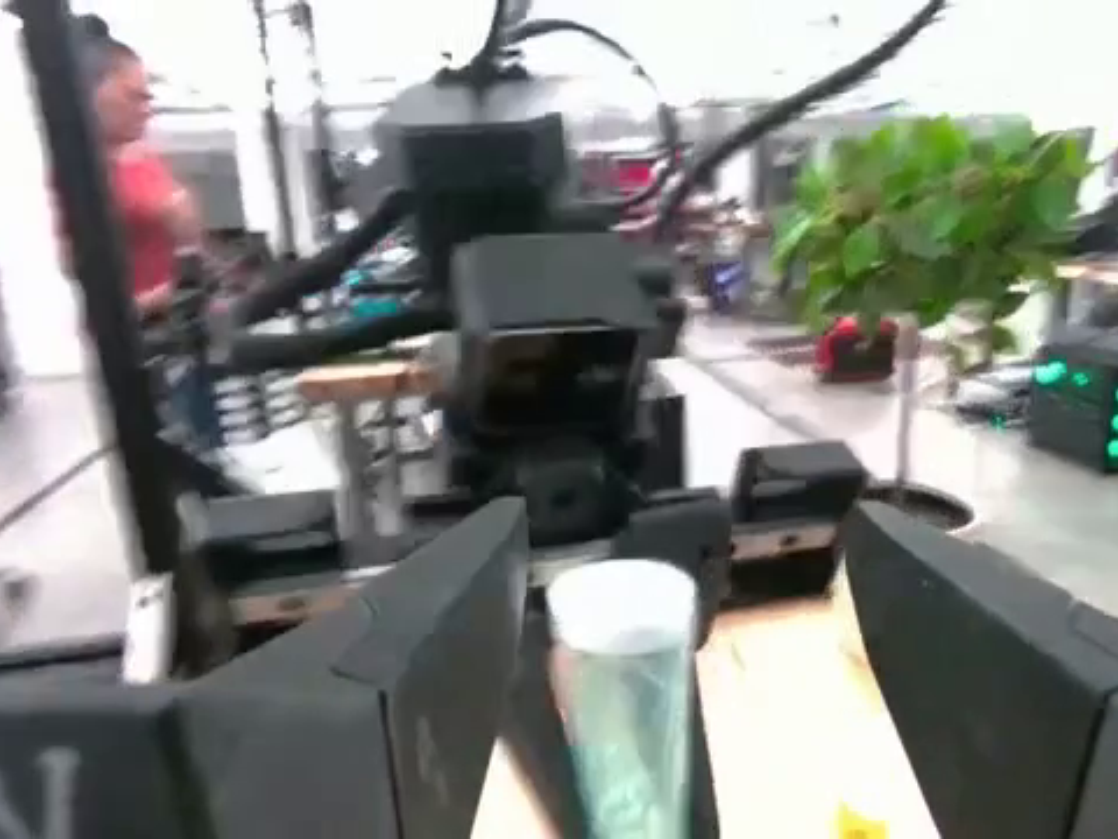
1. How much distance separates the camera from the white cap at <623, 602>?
Approximately 14.1 centimetres
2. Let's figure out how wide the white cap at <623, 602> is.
Approximately 2.7 centimetres
